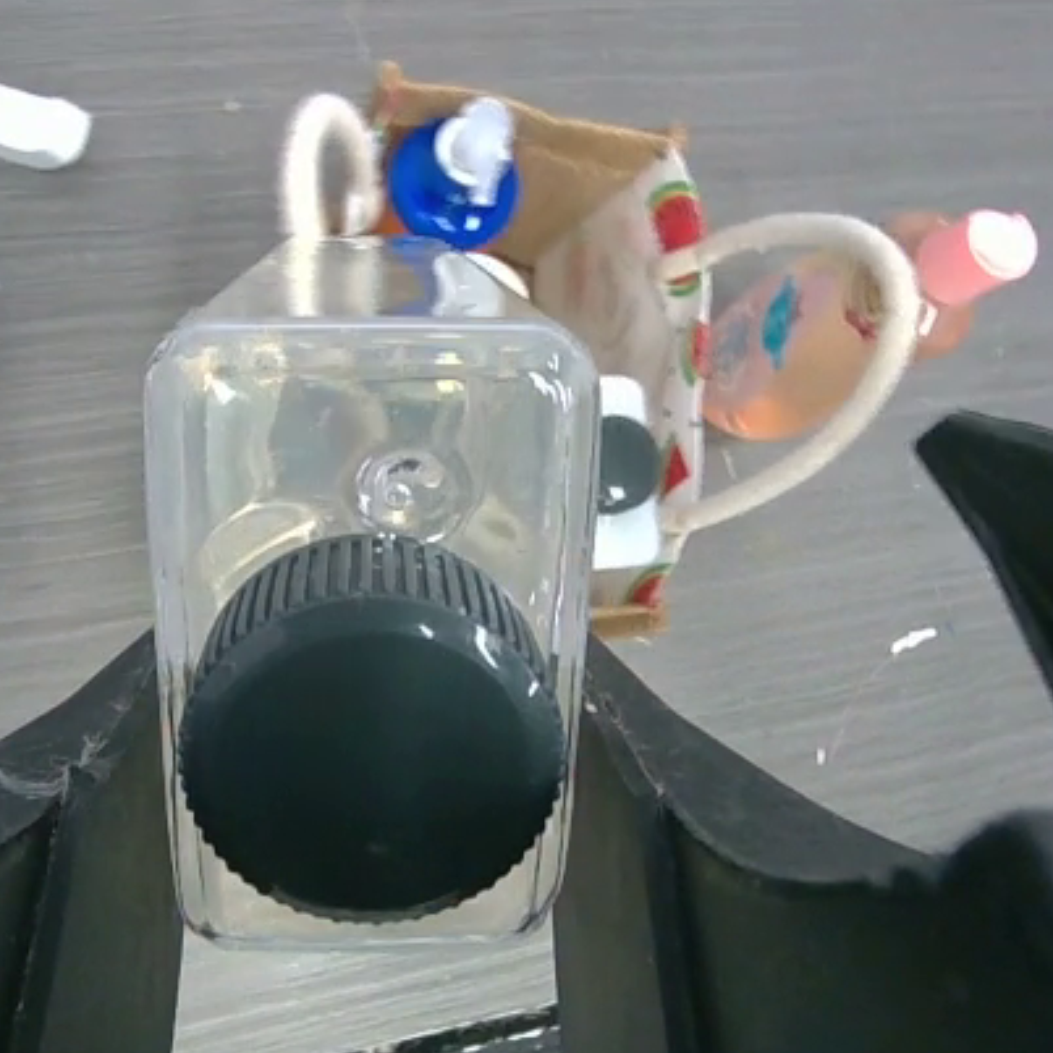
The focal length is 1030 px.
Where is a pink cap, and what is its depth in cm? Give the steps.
Pixel: (986, 250)
Edge pixels: (959, 218), (991, 290)
Size in pixels = √((991 − 959)² + (290 − 218)²) = 79 px
Actual size ≈ 3.1 cm
Depth = focal length × actual size ÷ size in pixels = 1030 × 3.1 ÷ 79 = 40.4 cm
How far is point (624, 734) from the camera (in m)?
0.101
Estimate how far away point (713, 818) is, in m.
0.080
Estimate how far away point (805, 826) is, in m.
0.079
